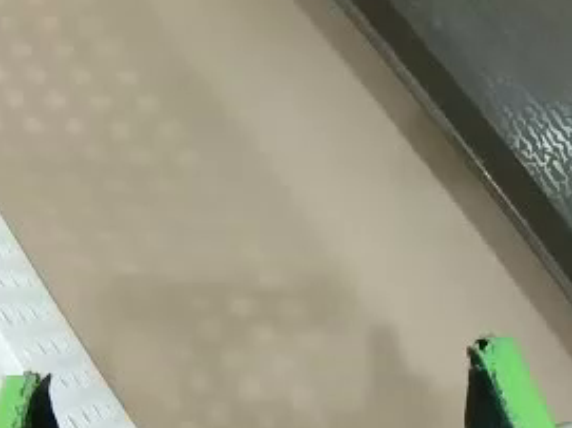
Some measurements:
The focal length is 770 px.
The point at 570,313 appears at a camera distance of 25 cm.
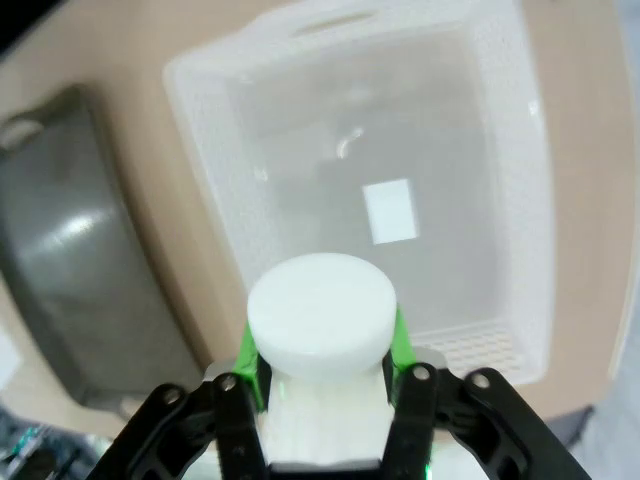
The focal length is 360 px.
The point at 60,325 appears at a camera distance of 40 cm.
